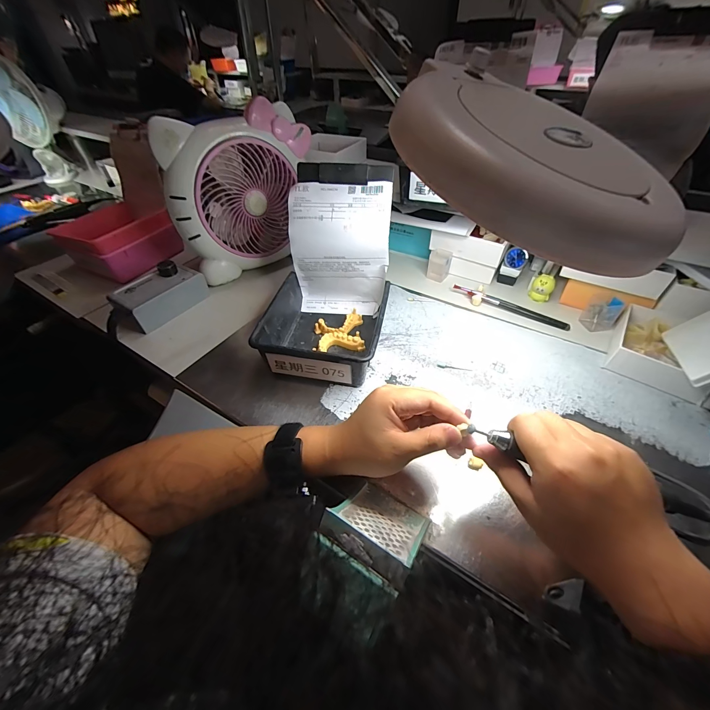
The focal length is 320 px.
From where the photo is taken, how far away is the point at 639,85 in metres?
0.428

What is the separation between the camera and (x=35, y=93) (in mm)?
960

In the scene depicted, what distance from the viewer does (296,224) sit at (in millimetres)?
470

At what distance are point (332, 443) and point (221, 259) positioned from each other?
0.452 metres

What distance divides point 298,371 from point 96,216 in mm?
626

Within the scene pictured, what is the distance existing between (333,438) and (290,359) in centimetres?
15.3

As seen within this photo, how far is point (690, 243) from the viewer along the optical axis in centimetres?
44.7

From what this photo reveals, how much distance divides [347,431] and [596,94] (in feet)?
1.945

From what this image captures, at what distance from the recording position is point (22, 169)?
117.7 cm

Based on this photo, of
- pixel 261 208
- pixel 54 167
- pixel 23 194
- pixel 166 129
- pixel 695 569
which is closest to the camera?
pixel 695 569

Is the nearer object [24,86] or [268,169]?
[268,169]

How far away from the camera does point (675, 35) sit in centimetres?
41.3

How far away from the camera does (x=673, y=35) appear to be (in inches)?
16.31

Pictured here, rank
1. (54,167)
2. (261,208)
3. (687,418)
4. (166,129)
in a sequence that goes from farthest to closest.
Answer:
(54,167) → (261,208) → (166,129) → (687,418)

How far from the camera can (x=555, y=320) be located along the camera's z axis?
522 millimetres

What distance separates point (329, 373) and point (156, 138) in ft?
1.391

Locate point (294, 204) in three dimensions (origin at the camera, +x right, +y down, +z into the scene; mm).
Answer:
(-90, -223, 469)

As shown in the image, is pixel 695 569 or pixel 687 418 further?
pixel 687 418

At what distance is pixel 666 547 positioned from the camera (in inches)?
7.88

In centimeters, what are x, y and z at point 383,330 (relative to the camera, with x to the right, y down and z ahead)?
(4.6, -4.0, 51.0)

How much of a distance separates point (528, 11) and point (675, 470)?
6.941 feet

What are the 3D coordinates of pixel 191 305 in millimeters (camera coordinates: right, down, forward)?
(-301, -91, 581)
